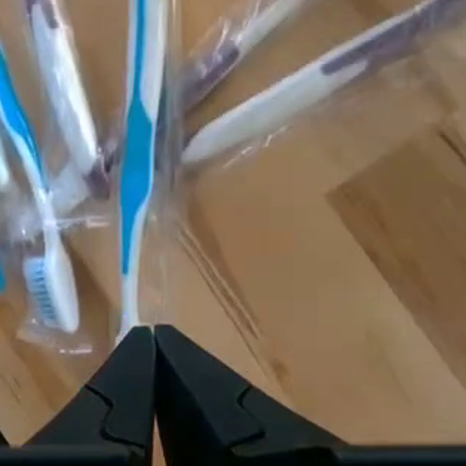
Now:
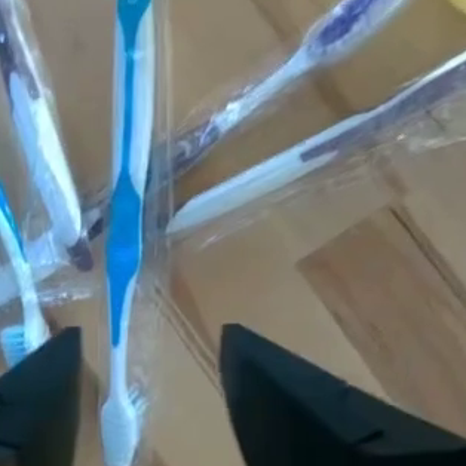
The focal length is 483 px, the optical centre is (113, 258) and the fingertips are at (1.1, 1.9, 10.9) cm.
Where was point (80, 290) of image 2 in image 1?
[97, 218]
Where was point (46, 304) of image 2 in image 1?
[66, 233]
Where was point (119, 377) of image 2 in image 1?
[129, 304]
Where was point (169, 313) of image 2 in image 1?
[190, 249]
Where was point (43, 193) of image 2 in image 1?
[60, 121]
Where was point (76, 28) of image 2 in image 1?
out of view
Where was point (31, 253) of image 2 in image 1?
[52, 182]
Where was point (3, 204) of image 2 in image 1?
[26, 135]
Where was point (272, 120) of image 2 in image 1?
[294, 32]
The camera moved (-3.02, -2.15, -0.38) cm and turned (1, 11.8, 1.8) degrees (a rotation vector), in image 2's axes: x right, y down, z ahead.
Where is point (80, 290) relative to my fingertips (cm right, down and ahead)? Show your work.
In image 1: (97, 218)
Lens distortion: small
Without the rotation = (97, 218) rotated by (-1, -11.8, -1.8) degrees = (-6, 228)
Shift in x = -6 - 80 = -86 px
Pixels from centre = -6 - 113 = -119 px
Depth = (focal length · move right - pixels from centre · move ahead) / shift = (483 · (-3.02) - (-119) · (-0.38)) / (-86) = (-1458.66 - 45.22) / (-86) = -1503.88 / (-86) = 17.5 cm
Right of the camera = (x - centre x) · depth / focal length = (80 - 113) · 17.5 / 483 = -1.2 cm
Down from the camera = (y - centre y) · depth / focal length = (290 - 258) · 17.5 / 483 = 1.2 cm
From the fingertips = (right, down, depth) - fingertips = (-1.2, 1.2, 17.5) - (1.1, 1.9, 10.9) = (-2.3, -0.7, 6.6) cm
Between the fingers? no
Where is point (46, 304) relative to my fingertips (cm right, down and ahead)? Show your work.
In image 1: (66, 233)
Lens distortion: small
Without the rotation = (66, 233) rotated by (-1, -11.8, -1.8) degrees = (-39, 244)
Shift in x = -39 - 46 = -85 px
Pixels from centre = -39 - 113 = -152 px
Depth = (focal length · move right - pixels from centre · move ahead) / shift = (483 · (-3.02) - (-152) · (-0.38)) / (-85) = (-1458.66 - 57.76) / (-85) = -1516.42 / (-85) = 17.8 cm
Right of the camera = (x - centre x) · depth / focal length = (46 - 113) · 17.8 / 483 = -2.5 cm
Down from the camera = (y - centre y) · depth / focal length = (304 - 258) · 17.8 / 483 = 1.7 cm
From the fingertips = (right, down, depth) - fingertips = (-2.5, 1.7, 17.8) - (1.1, 1.9, 10.9) = (-3.6, -0.2, 6.9) cm
Between the fingers? no
